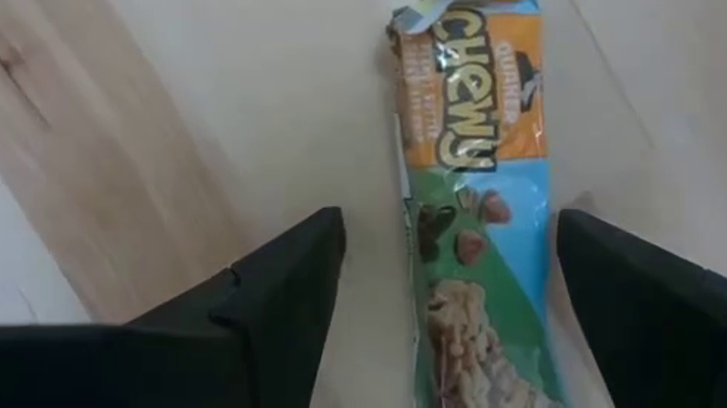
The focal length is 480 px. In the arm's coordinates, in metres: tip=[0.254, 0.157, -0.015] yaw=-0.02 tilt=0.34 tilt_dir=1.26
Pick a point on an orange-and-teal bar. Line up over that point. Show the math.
Orange-and-teal bar: pixel (469, 158)
Where the gripper would land: (449, 227)
Gap right in the picture ≈ 0.002 m
Gap up in the picture ≈ 0.017 m
Picture right, in the arm's axes = (cos(yaw), sin(yaw)) = (cos(-0.02), sin(-0.02)) = (1.000, -0.020)
Picture up, in the arm's axes = (-sin(yaw), cos(yaw)) = (0.020, 1.000)
Move = gap right × picture right + gap up × picture up = 0.002 × (1.000, -0.020) + 0.017 × (0.020, 1.000) = (0.002, 0.017) m
Target = tip + move = (0.254, 0.157) + (0.002, 0.017) = (0.256, 0.174) m
Distance to move = √(0.002² + 0.017²) = 0.017 m
Already lined up (within 0.02 m)? 0.017 < 0.02, so yes
